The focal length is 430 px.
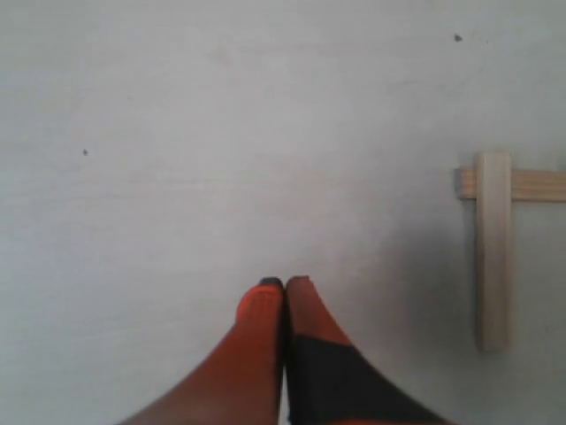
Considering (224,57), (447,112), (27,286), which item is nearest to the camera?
(27,286)

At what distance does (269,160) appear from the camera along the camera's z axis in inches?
8.96

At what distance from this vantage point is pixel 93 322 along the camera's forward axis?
19.6 centimetres

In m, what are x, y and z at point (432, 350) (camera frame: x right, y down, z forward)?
(0.081, 0.084, 0.236)

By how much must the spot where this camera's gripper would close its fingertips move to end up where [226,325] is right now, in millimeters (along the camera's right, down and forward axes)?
(-28, 32, 91)

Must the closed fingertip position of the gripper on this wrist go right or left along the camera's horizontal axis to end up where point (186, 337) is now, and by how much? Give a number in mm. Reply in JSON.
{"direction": "left", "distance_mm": 46}

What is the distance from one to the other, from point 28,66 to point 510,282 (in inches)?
10.72

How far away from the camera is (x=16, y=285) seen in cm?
19.1

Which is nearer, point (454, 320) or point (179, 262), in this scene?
point (179, 262)

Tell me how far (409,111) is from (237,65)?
102 millimetres

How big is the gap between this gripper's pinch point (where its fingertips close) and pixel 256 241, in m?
0.101

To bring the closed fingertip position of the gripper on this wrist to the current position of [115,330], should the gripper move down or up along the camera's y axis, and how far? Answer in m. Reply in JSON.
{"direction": "down", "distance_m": 0.030}

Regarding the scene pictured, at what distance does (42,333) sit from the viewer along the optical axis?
190 mm

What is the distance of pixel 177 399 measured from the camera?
0.210 feet

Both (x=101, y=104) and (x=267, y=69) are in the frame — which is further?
(x=267, y=69)

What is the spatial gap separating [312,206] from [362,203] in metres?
0.029

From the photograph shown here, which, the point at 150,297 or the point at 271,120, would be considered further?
the point at 271,120

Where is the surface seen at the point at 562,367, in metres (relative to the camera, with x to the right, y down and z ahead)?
(0.163, 0.102, 0.255)

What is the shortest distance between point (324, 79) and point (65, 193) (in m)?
0.144

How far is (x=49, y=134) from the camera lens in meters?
0.203

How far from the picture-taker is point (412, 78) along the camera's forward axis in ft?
0.845

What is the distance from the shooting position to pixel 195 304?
0.683 ft

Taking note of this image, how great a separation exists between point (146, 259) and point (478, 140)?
0.658 feet

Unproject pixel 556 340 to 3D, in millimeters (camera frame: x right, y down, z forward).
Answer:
(160, 86, 256)

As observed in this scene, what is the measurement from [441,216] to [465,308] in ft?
0.172

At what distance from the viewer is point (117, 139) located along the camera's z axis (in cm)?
21.0

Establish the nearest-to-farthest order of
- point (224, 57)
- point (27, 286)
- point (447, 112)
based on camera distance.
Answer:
point (27, 286) < point (224, 57) < point (447, 112)
